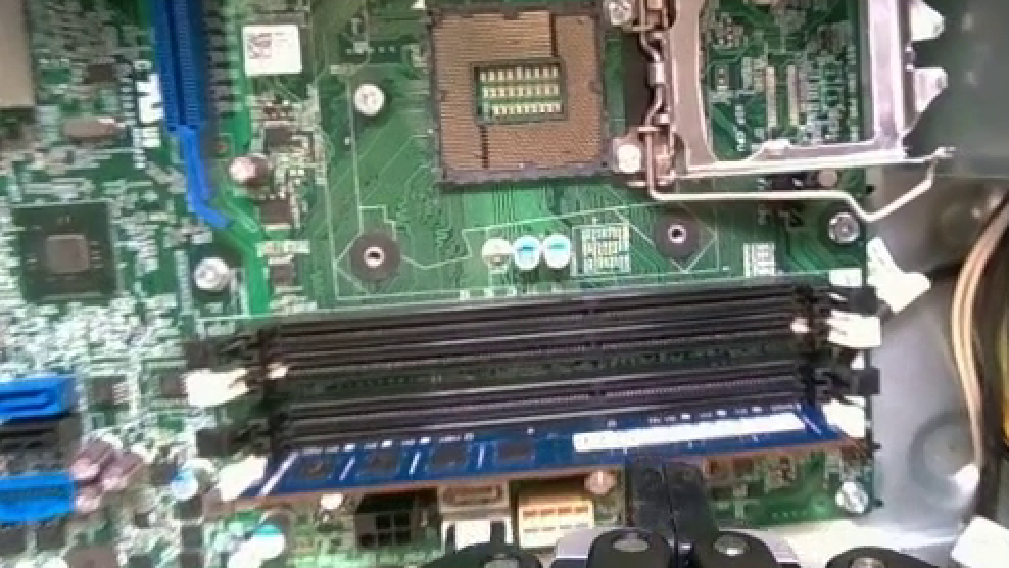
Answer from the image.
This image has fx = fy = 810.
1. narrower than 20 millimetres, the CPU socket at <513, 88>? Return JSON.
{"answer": false}
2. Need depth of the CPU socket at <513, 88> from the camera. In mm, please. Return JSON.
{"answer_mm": 197}
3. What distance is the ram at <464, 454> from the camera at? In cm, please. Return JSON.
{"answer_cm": 18.9}
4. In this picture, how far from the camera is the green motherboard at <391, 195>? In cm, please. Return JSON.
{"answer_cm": 19.8}
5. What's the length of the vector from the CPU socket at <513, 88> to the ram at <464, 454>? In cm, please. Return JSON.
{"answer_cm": 8.8}
